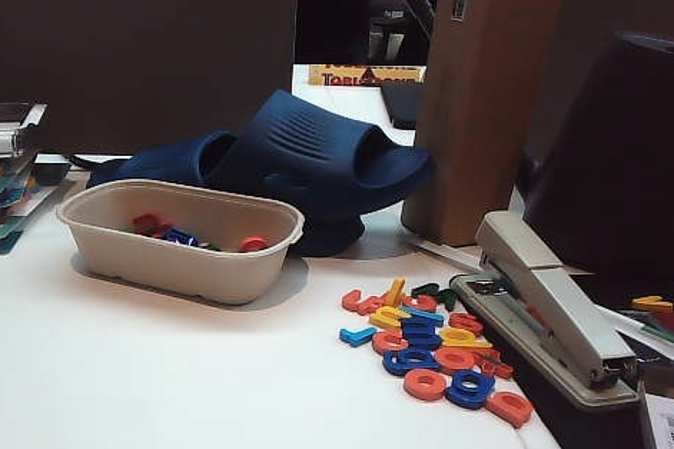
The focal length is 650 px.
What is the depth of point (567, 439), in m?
0.349
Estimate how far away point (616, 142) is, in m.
0.498
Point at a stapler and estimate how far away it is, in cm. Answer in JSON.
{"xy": [524, 293], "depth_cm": 42.3}
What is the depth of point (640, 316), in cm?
45.5
